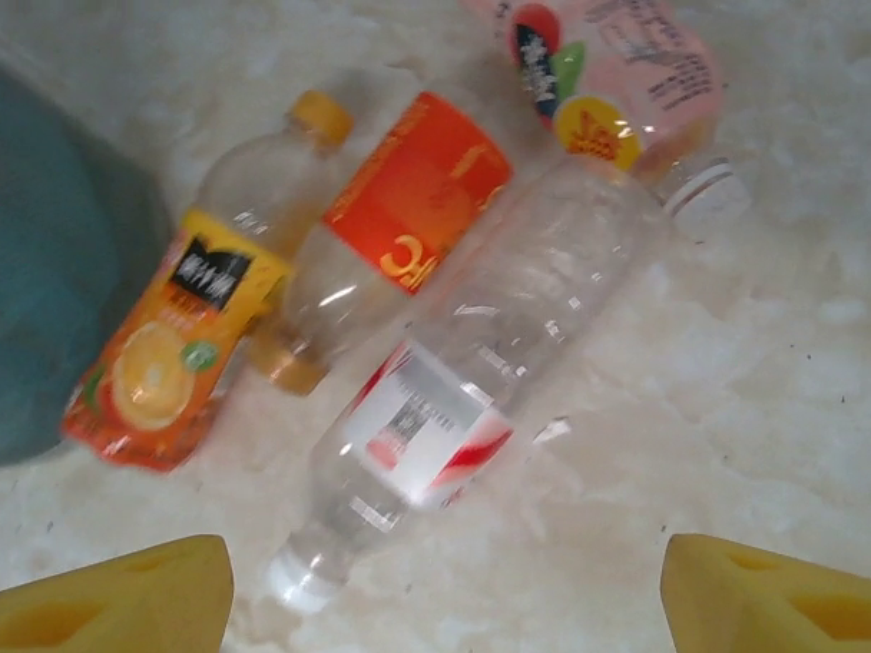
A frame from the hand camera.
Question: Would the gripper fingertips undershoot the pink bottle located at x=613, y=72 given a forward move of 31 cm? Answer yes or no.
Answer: No.

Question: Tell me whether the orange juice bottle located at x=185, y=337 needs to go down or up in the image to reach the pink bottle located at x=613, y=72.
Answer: Up.

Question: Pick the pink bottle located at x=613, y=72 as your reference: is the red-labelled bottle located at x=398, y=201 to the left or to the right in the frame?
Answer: Left.

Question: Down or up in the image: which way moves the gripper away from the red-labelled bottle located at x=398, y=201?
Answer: Down.

